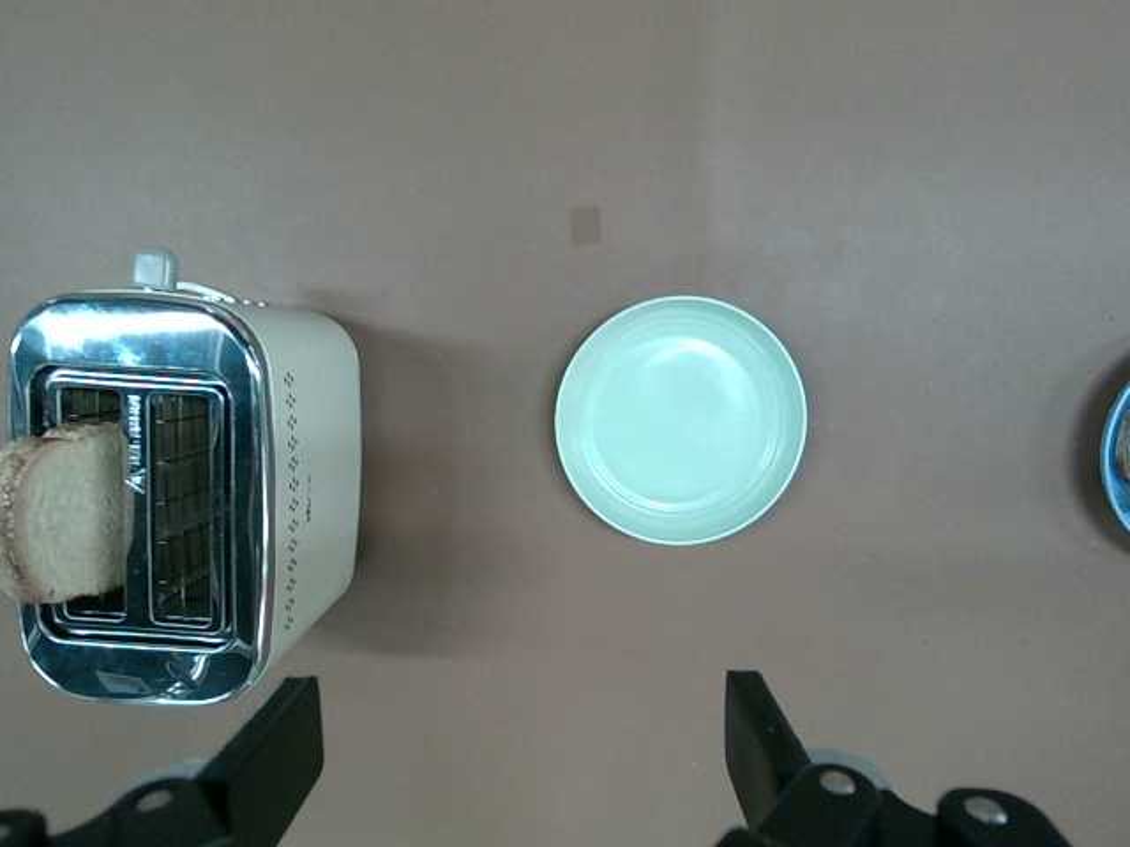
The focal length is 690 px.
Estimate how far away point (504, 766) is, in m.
0.607
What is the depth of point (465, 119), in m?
0.538
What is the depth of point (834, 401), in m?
0.560
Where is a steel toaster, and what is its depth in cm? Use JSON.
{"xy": [233, 396], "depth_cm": 38.5}
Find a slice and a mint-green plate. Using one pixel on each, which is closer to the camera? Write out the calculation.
Slice: pixel (64, 494), depth ≈ 37.5 cm
Mint-green plate: pixel (680, 422), depth ≈ 55.7 cm
Compare the depths: 37.5 < 55.7
Answer: slice
